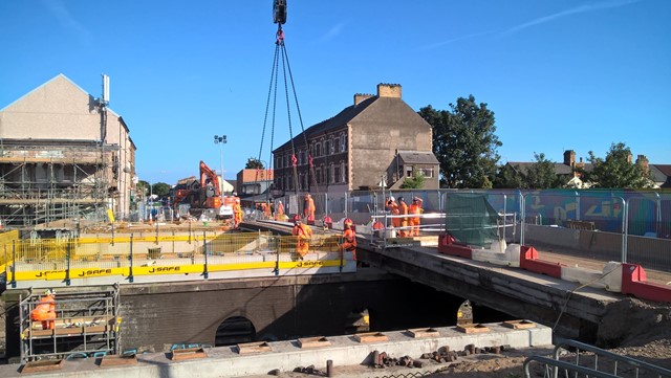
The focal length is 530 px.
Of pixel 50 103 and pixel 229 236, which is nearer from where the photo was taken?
pixel 229 236

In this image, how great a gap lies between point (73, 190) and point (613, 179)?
39614 millimetres

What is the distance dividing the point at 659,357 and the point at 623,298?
2.27m

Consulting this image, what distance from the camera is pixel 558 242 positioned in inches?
690

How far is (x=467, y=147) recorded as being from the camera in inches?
2365

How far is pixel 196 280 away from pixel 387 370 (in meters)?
9.71

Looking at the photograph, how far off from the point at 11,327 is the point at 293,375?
10342mm

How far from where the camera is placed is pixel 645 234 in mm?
15852

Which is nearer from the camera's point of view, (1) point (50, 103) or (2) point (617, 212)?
(2) point (617, 212)

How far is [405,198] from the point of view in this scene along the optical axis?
96.7 feet

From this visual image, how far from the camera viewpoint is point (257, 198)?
76312 mm

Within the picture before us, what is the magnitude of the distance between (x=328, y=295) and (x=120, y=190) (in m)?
39.5

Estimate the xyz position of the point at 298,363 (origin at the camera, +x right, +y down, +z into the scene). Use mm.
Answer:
(-541, 2544, 7684)

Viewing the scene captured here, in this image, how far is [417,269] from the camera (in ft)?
49.5

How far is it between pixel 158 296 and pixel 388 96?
4159 centimetres

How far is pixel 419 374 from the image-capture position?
24.1 feet

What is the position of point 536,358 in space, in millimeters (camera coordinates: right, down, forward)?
(1715, 1450, 4516)

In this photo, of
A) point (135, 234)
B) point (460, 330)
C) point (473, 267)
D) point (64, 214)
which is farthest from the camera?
point (64, 214)

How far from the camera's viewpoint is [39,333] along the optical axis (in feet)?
41.1

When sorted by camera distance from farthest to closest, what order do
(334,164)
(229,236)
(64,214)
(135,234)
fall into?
(334,164) → (64,214) → (135,234) → (229,236)

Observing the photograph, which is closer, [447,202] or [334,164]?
[447,202]

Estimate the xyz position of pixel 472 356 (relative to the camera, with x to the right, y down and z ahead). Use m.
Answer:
(2.06, 2.53, 7.96)

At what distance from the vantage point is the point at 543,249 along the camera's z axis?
16641 mm
